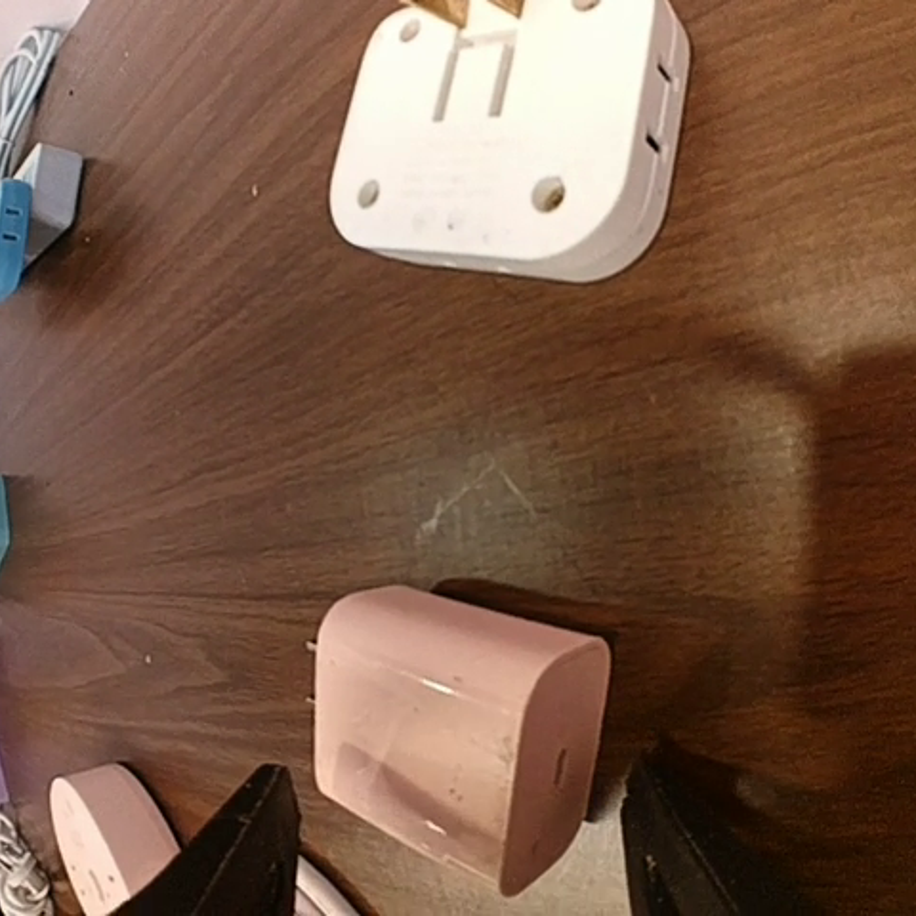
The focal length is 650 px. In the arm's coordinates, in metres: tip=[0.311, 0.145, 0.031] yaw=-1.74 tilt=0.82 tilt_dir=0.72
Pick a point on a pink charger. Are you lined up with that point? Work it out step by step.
Pink charger: at (460, 731)
Where the gripper would land, going straight down: (460, 800)
Gap right in the image ~ 0.005 m
Gap up in the image ~ 0.015 m
Image right, in the arm's axes = (cos(yaw), sin(yaw)) = (cos(-1.74), sin(-1.74)) = (-0.168, -0.986)
Image up, in the arm's axes = (-sin(yaw), cos(yaw)) = (0.986, -0.168)
Move = gap right * image right + gap up * image up = 0.005 * (-0.168, -0.986) + 0.015 * (0.986, -0.168) = (0.014, -0.007) m
Goal = tip + move = (0.311, 0.145) + (0.014, -0.007) = (0.325, 0.138) m
Distance to move = sqrt(0.014**2 + (-0.007)**2) = 0.016 m
Lined up (within 0.02 m)? 0.016 < 0.02, so yes
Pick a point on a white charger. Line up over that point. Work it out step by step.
White charger: at (510, 134)
Where the gripper would land, going straight down: (460, 800)
Gap right in the image ~ 0.010 m
Gap up in the image ~ 0.105 m
Image right, in the arm's axes = (cos(yaw), sin(yaw)) = (cos(-1.74), sin(-1.74)) = (-0.168, -0.986)
Image up, in the arm's axes = (-sin(yaw), cos(yaw)) = (0.986, -0.168)
Move = gap right * image right + gap up * image up = 0.010 * (-0.168, -0.986) + 0.105 * (0.986, -0.168) = (0.102, -0.028) m
Goal = tip + move = (0.311, 0.145) + (0.102, -0.028) = (0.413, 0.117) m
Distance to move = sqrt(0.102**2 + (-0.028)**2) = 0.106 m
Lined up to begin with (within 0.02 m)? 0.106 >= 0.02, so no
